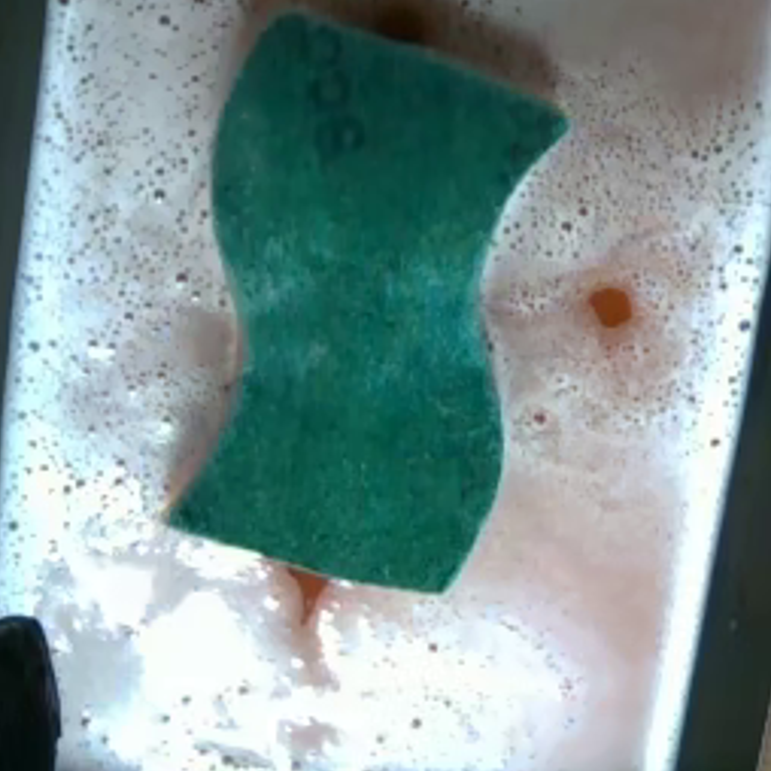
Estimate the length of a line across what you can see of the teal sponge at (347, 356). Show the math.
Real size ≈ 11.6 cm
Endpoints: (307, 570), (407, 45)
Apparent size = √((407 - 307)² + (570 - 45)²) = 534 px
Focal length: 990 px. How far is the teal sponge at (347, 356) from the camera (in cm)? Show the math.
Depth = focal length · real size / apparent size = 990 · 11.6 / 534 = 21.5 cm
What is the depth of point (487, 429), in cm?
22.4
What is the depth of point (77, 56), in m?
0.213
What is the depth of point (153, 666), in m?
0.236
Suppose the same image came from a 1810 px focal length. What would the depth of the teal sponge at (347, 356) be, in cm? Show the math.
Depth = focal length · real size / apparent size = 1810 · 11.6 / 534 = 39.3 cm
